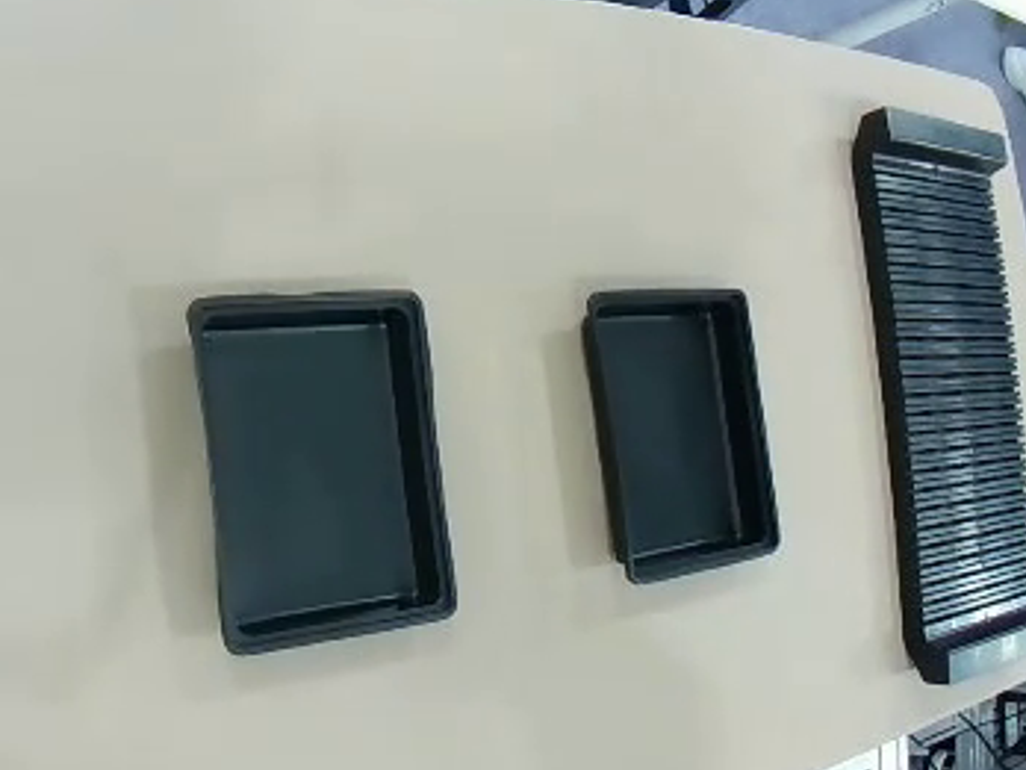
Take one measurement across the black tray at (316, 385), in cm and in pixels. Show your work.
Actual size ≈ 19.0 cm
Edges: (303, 297), (341, 637)
Apparent size = √((341 - 303)² + (637 - 297)²) = 342 px
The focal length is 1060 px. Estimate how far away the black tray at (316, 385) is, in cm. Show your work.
Depth = focal length × actual size / apparent size = 1060 × 19.0 / 342 = 58.9 cm
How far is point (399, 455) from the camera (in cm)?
62.3
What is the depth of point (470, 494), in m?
0.651
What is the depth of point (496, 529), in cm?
65.9
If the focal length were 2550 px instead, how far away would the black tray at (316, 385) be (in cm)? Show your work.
Depth = focal length × actual size / apparent size = 2550 × 19.0 / 342 = 141.7 cm
